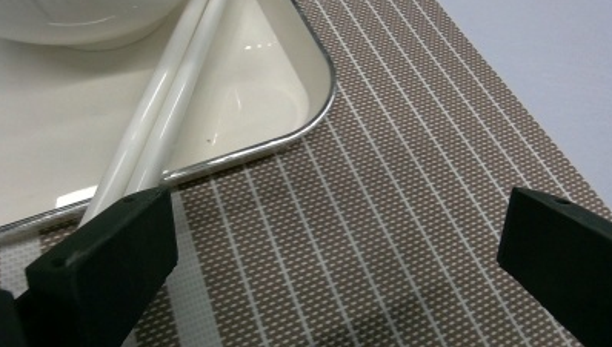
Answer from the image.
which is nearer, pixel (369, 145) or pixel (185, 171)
That would be pixel (185, 171).
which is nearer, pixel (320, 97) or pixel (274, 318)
That would be pixel (274, 318).
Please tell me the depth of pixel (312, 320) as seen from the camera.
Looks like 104 mm.
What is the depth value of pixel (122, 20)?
Pixel (122, 20) sits about 109 mm away.
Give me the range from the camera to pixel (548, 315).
It's 110 mm away.
